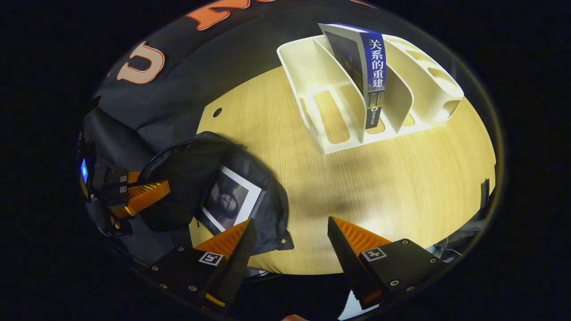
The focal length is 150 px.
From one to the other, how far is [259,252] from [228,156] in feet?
0.880

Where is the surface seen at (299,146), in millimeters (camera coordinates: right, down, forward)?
(30, -45, 311)

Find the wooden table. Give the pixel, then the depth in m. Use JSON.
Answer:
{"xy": [401, 178], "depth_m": 0.195}

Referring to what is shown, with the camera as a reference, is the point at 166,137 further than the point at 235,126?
Yes

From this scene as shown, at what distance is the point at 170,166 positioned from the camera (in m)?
0.205

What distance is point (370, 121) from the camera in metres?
0.220

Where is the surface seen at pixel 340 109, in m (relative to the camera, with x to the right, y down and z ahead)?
(0.121, -0.142, 0.288)

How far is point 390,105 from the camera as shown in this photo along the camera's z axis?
191 mm

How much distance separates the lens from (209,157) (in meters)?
0.286

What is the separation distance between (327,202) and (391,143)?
17.8 cm

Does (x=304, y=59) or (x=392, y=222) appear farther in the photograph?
(x=304, y=59)

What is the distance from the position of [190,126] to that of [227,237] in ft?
2.513

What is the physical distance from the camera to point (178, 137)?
577 mm

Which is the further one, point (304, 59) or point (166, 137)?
point (166, 137)

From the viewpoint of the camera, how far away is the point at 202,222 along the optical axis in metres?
0.329

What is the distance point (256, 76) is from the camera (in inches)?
20.04

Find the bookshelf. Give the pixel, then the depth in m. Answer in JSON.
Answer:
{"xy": [339, 111], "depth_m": 0.288}

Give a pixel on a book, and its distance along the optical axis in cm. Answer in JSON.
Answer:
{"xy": [229, 200], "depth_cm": 29.6}

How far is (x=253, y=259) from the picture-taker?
273mm

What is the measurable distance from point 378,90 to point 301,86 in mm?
213
